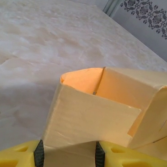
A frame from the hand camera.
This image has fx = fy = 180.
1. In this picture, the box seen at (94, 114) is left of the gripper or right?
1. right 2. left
1. right
